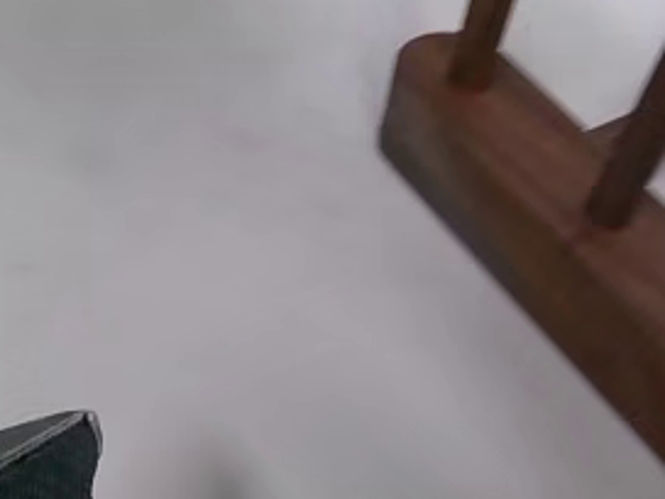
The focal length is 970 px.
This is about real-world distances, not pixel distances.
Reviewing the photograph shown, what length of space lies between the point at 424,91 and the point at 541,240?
3.7 centimetres

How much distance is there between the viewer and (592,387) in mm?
157

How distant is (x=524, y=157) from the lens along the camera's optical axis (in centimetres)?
17.3

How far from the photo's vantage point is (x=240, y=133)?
18.5cm

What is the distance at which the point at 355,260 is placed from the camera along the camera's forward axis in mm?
167

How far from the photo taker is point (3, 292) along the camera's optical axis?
0.15m

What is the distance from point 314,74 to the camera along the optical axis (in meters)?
0.20

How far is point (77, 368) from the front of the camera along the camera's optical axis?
141 mm

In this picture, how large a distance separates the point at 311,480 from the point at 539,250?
0.06 m

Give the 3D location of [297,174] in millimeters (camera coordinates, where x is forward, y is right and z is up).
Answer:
(180, -6, 13)

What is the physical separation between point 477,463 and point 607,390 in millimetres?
28

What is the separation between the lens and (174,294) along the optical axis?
0.15m

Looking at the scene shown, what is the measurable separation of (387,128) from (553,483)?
0.251 feet

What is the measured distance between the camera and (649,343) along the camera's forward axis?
0.488 feet

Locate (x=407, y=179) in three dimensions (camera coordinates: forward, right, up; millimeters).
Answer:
(185, 14, 13)

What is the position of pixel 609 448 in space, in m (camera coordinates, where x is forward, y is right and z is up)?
(0.149, 0.044, -0.031)
